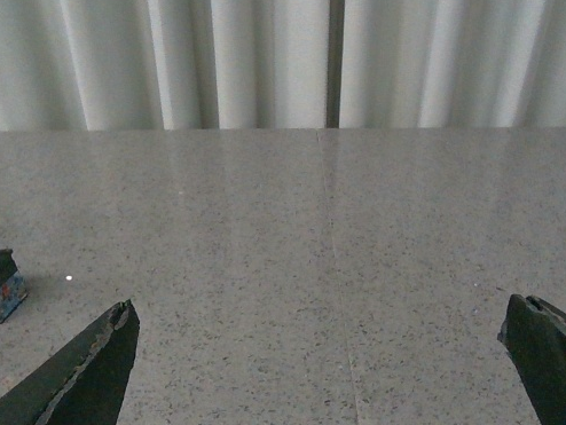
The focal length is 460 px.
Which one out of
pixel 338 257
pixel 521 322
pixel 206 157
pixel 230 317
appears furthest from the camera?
pixel 206 157

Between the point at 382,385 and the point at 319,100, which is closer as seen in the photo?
the point at 382,385

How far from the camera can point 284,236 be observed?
0.426 m

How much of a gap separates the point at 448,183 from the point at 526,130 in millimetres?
235

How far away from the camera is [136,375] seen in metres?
0.286

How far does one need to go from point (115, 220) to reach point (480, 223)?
358 mm

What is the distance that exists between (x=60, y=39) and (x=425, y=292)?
0.608 meters

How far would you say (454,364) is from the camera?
297mm

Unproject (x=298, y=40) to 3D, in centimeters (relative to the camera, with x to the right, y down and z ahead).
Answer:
(2.1, -23.9, 63.1)

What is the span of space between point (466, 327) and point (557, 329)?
0.262 meters

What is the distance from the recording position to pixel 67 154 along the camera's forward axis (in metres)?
0.583

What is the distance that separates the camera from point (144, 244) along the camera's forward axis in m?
0.411

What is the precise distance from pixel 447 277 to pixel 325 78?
0.382 meters

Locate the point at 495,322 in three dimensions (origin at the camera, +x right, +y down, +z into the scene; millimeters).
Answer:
(153, 79, 332)

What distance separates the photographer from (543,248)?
1.361 ft

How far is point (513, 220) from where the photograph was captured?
0.455m

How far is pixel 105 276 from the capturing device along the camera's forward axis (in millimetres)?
370

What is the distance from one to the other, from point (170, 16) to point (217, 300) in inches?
17.31

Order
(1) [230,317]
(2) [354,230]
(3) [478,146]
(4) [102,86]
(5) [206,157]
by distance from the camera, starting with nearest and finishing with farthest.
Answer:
(1) [230,317] < (2) [354,230] < (5) [206,157] < (3) [478,146] < (4) [102,86]

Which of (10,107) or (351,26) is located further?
(10,107)

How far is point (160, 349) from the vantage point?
30.4 centimetres

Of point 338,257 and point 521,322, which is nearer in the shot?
point 521,322

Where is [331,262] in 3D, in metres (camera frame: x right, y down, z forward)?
(0.041, 0.043, 0.391)
